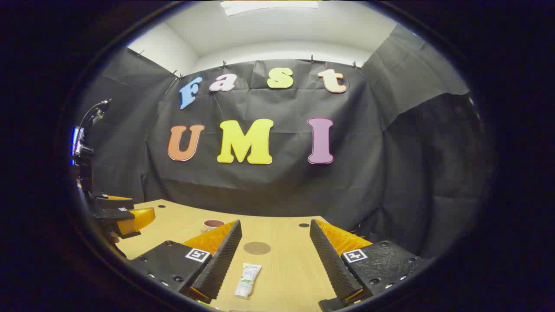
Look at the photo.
> What's the depth of point x=210, y=68 in this frame?
About 40.6 inches
> how far between the coaster at pixel x=256, y=247 and point x=210, y=68
About 67.4 inches
> Could you estimate how far the coaster at pixel x=256, y=247 is from the camera?
About 15.0 inches
> I'd like the distance from the camera to point x=190, y=88.
About 38.6 inches
> Distance of point x=257, y=196 relative to point x=312, y=89?
About 36.0 inches
> How far is point x=257, y=196 from where the picture was taken?
About 30.1 inches
